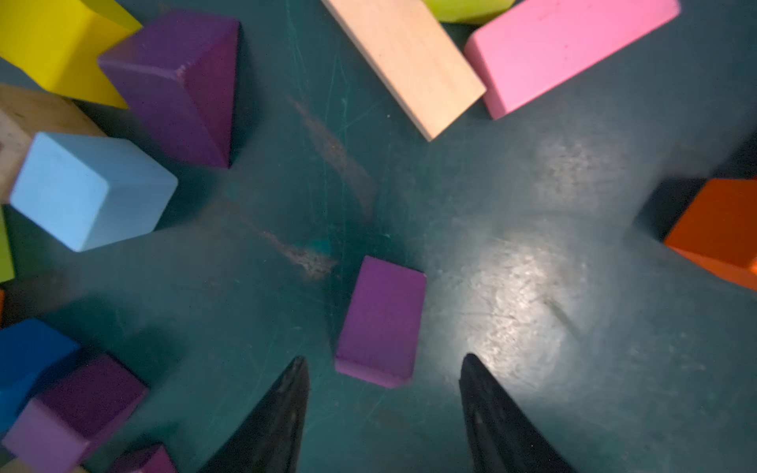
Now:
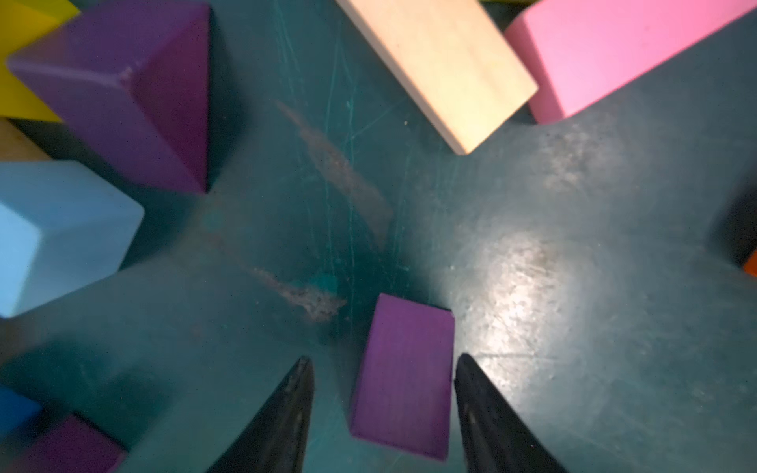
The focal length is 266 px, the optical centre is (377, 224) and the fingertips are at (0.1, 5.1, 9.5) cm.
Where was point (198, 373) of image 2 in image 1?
[213, 321]
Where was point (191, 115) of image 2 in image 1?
[222, 105]
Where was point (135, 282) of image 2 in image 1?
[166, 241]
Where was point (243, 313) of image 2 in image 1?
[252, 270]
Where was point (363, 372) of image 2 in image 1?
[348, 320]
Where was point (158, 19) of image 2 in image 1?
[202, 31]
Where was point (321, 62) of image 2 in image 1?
[324, 67]
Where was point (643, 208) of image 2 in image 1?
[581, 190]
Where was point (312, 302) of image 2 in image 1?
[309, 262]
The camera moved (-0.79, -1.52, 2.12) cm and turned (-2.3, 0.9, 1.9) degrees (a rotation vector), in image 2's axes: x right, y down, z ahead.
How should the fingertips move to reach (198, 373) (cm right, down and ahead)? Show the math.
Same point in image 1: (213, 321)
Lens distortion: small
Without the rotation = (213, 321) rotated by (2.3, -0.9, -1.9) degrees = (213, 315)
Shift in y = 315 − 373 = -58 px
Pixels from centre = 315 − 224 = 91 px
Depth = (focal length × move down − pixels from centre × move ahead) / shift = (266 × (-1.52) − 91 × 2.12) / (-58) = (-404.32 − 192.92) / (-58) = -597.24 / (-58) = 10.3 cm
Right of the camera ≈ -7.0 cm
Down from the camera ≈ 5.4 cm
Offset = (right, down, depth) − fingertips = (-7.0, 5.4, 10.3) − (0.1, 5.1, 9.5) = (-7.1, 0.3, 0.8) cm
Between the fingers? no
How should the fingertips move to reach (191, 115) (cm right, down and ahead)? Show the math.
Same point in image 1: (222, 105)
Lens distortion: small, but non-square pixels can throw off triangulation
Depth ≈ 8.3 cm
Right of the camera ≈ -5.9 cm
Down from the camera ≈ -3.2 cm
Offset = (right, down, depth) − fingertips = (-5.9, -3.2, 8.3) − (0.1, 5.1, 9.5) = (-6.0, -8.3, -1.2) cm
Between the fingers? no
